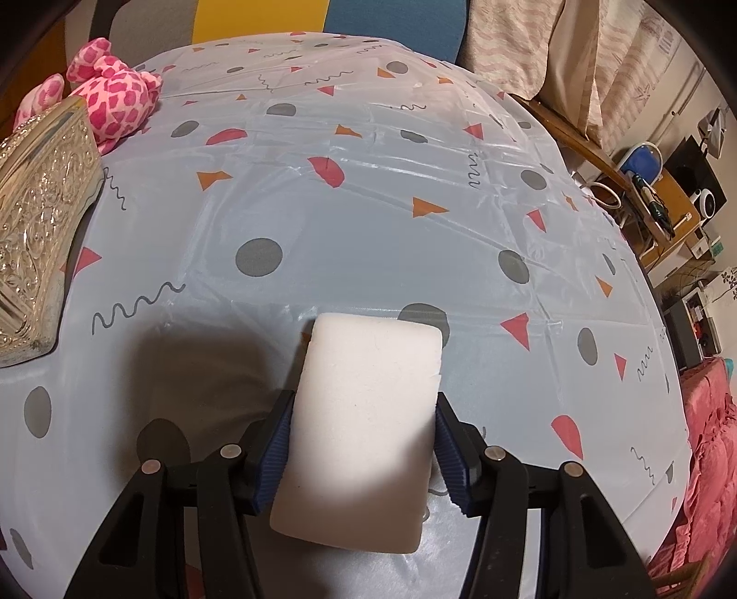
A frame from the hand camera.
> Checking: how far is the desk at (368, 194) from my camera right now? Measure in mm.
189
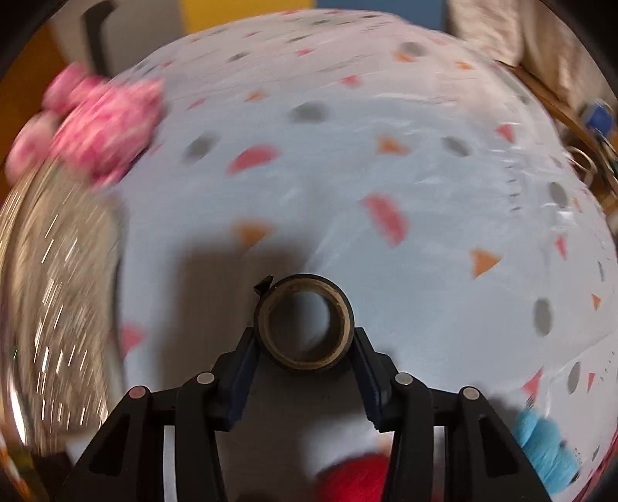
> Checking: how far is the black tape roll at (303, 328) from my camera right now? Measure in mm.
126
